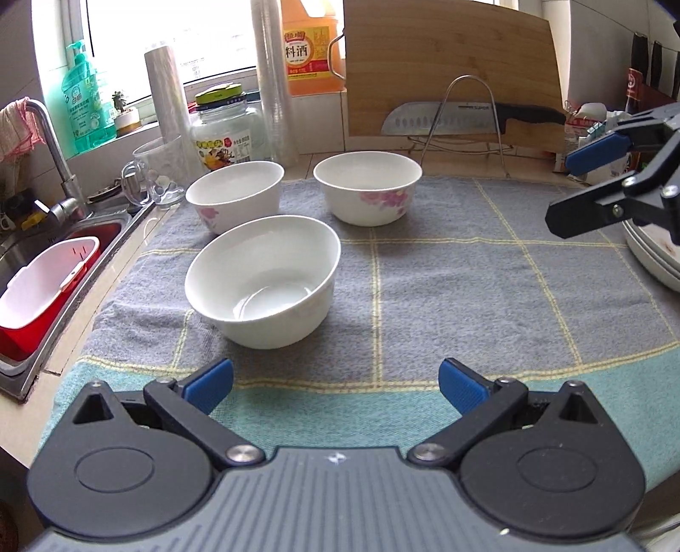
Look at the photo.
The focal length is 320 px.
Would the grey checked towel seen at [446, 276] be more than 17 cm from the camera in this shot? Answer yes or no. Yes
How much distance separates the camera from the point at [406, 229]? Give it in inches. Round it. 13 in
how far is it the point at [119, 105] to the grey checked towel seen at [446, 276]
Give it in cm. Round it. 71 cm
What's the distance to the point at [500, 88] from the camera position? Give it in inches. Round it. 14 in
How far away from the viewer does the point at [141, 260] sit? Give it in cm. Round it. 34 cm
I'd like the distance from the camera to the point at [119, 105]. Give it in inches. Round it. 19 in
